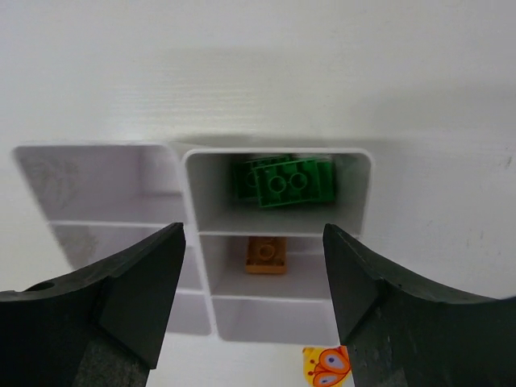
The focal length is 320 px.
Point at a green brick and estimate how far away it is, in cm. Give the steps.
Location: (285, 183)
Opposite edges: (257, 186), (318, 179)
Apparent span = sqrt((318 - 257)^2 + (186 - 179)^2) = 61 px
Actual span: about 4.7 cm
Depth = focal length * actual span / apparent span = 320 * 4.7 / 61 = 24.7 cm
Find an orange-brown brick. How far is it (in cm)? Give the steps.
Location: (266, 250)
Opposite edges: (247, 255), (285, 255)
Apparent span = 285 - 247 = 38 px
Actual span: about 3.1 cm
Depth = focal length * actual span / apparent span = 320 * 3.1 / 38 = 26.1 cm
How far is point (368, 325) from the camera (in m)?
0.086
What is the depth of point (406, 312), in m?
0.062
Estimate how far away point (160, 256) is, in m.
0.119
